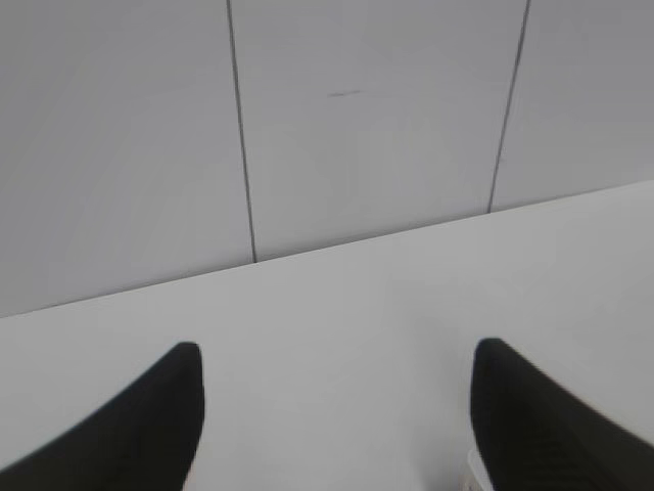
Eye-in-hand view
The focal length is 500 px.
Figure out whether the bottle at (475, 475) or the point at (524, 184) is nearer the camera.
bottle at (475, 475)
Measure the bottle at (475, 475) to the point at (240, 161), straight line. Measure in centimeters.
44.0
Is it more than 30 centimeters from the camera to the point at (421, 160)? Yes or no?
Yes
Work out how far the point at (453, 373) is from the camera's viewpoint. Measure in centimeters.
54.0
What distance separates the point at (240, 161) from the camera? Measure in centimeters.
64.0
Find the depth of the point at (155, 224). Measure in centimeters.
65.7
